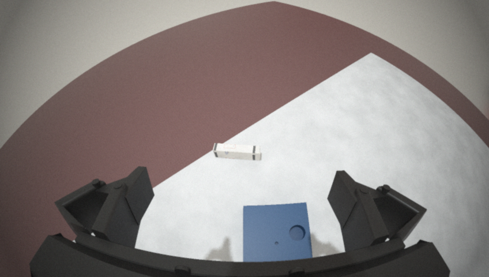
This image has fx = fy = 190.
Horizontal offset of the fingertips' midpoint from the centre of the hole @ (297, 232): 6.1 centimetres
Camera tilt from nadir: 38 degrees
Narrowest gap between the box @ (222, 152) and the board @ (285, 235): 8.2 centimetres
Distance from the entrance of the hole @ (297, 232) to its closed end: 1.3 centimetres
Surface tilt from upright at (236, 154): 1 degree
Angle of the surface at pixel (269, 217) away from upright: 90 degrees
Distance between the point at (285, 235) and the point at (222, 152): 16.1 centimetres
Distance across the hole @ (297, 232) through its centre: 2.2 centimetres
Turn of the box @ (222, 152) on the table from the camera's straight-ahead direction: 78 degrees
